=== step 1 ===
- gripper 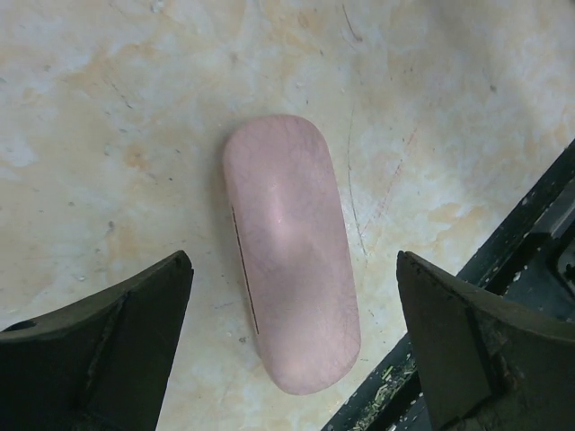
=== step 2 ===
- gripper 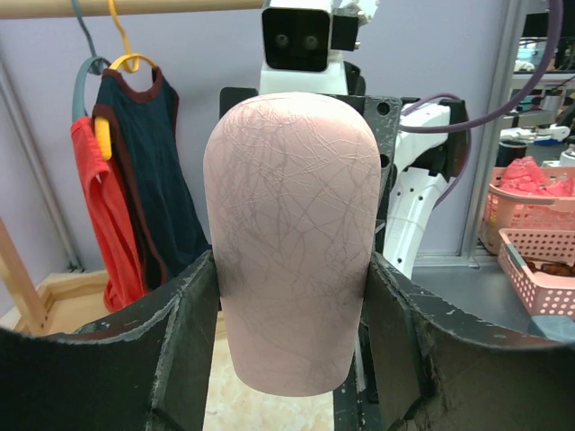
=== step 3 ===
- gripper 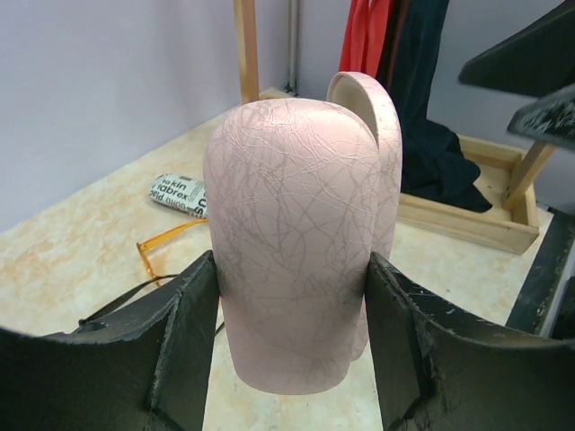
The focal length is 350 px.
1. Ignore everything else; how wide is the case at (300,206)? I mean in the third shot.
It's about 7.1cm across.
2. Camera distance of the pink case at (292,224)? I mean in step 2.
11.3cm or so.
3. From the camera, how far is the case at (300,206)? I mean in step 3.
Estimated at 10.9cm.
